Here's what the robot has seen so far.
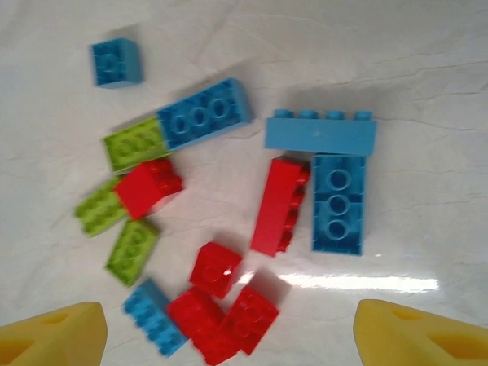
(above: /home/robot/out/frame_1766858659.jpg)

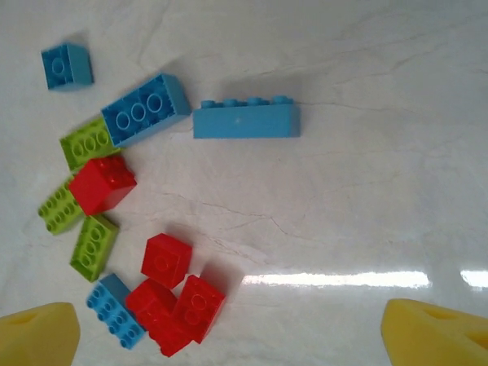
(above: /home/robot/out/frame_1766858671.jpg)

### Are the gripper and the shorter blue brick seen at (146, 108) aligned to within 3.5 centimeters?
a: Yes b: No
b

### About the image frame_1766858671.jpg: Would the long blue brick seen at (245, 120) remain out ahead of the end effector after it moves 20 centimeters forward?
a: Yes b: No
b

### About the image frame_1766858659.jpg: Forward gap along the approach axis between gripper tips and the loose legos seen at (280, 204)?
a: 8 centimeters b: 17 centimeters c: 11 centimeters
c

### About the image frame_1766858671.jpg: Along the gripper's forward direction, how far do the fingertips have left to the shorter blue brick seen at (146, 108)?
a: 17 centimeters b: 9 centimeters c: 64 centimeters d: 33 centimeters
a

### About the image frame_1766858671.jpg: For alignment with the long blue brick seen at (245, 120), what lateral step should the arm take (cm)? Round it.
1 centimeter right

